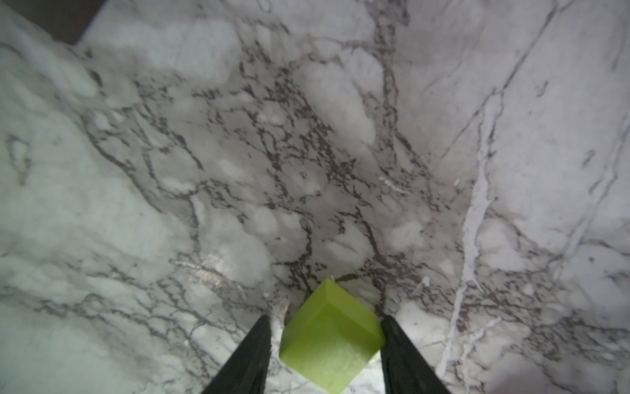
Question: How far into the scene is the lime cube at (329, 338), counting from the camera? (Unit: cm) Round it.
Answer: ~8 centimetres

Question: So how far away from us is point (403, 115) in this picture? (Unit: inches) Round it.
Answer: ~3 inches

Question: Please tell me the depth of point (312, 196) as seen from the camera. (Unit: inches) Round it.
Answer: ~3 inches

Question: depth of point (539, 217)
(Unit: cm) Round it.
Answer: ~9 centimetres

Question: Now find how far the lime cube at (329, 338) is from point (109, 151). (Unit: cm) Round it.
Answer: ~10 centimetres

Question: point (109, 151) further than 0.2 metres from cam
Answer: Nope

